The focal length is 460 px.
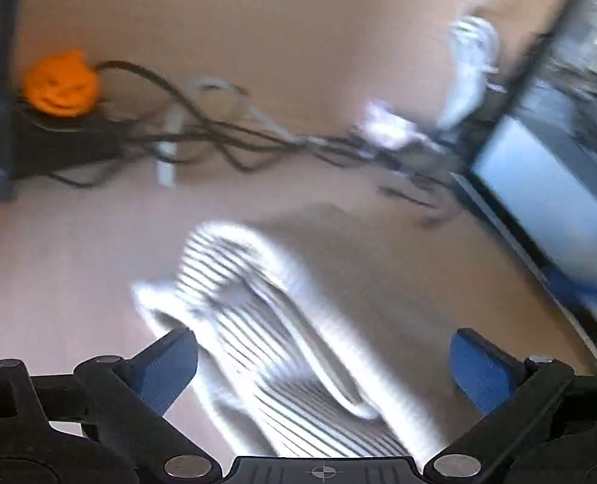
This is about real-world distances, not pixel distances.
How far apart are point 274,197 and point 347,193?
72 mm

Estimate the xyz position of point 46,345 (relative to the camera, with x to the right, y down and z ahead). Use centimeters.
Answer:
(-13.8, 5.7, 21.7)

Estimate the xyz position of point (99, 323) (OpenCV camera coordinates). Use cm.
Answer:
(-11.3, 4.7, 23.9)

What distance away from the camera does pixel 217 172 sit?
359 millimetres

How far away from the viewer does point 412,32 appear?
43.3cm

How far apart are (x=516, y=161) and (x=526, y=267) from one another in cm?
11.9

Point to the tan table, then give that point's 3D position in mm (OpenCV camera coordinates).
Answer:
(259,3), at (-36, -204, 354)

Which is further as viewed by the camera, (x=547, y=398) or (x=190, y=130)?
(x=190, y=130)

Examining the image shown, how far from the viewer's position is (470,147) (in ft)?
1.653

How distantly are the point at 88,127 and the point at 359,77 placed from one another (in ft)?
0.918

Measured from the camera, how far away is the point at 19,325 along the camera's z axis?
218 millimetres

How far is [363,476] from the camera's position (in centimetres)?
5.8

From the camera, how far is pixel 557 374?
0.085 meters

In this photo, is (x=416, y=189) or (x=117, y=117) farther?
(x=416, y=189)

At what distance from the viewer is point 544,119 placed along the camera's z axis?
0.420 metres

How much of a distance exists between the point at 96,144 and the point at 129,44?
8.8 cm

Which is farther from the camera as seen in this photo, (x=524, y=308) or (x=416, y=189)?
(x=416, y=189)

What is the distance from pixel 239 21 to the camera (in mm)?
360
